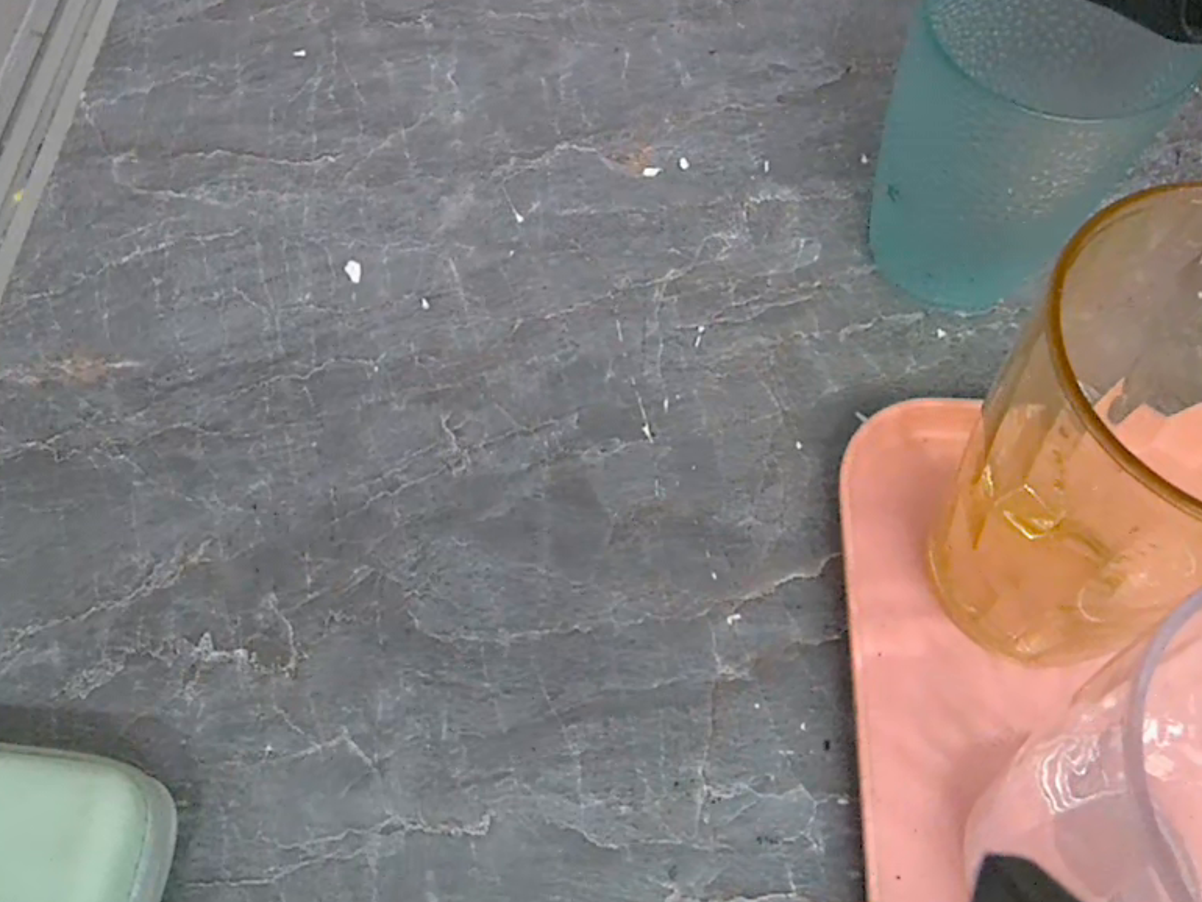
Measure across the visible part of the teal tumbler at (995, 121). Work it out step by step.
Physical span ≈ 10.9 cm
Edge pixels: (885, 275), (1082, 1)
Span in pixels = √((1082 − 885)² + (275 − 1)²) = 337 px
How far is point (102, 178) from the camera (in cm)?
46.5
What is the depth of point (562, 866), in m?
0.318
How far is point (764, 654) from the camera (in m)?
0.341
